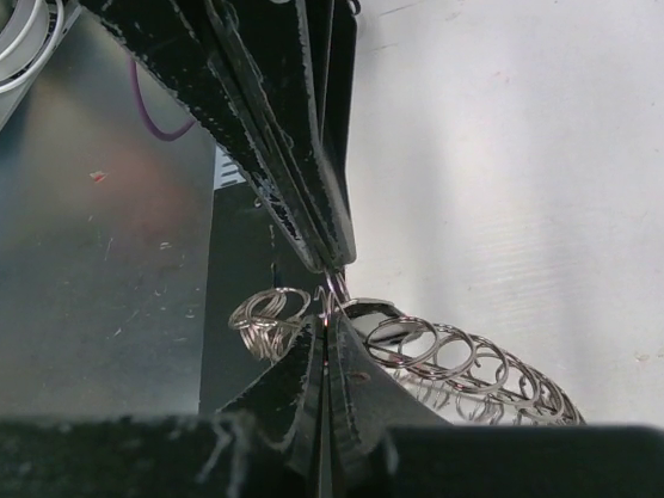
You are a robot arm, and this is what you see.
[INFO] Distance (the surface at 190,13, the surface at 610,226): 32.5 centimetres
[INFO] depth of the surface at 327,127: 16.0 centimetres
[INFO] distance from camera to the surface at 583,194: 36.6 centimetres
[INFO] the surface at 610,226 distance from viewpoint: 35.1 centimetres
[INFO] farther target (the surface at 5,204, the surface at 278,190): the surface at 5,204
